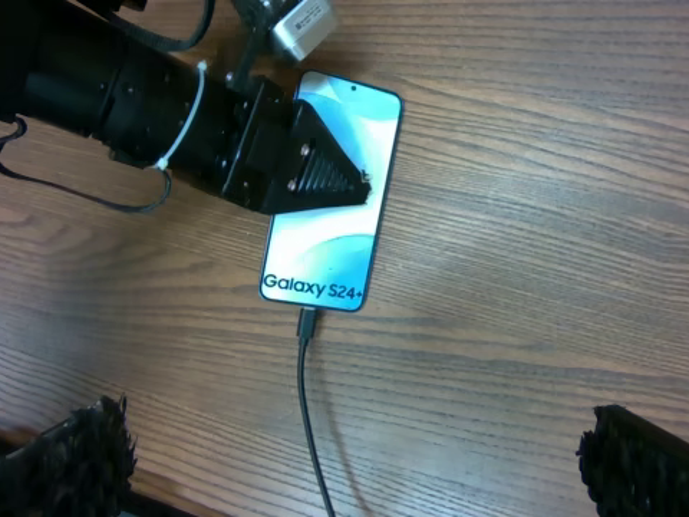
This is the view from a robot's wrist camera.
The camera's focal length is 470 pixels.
> Is the point at [388, 379] more in the foreground than the point at [231, 142]? Format: JSON
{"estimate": false}
> Give the depth of the point at [375, 66] relative to the camera. Measure in m. Format: JSON
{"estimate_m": 0.338}
> Roughly how far is the point at [231, 142] from the point at [665, 35] in the actual scene in m? Format: JSON
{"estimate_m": 0.282}
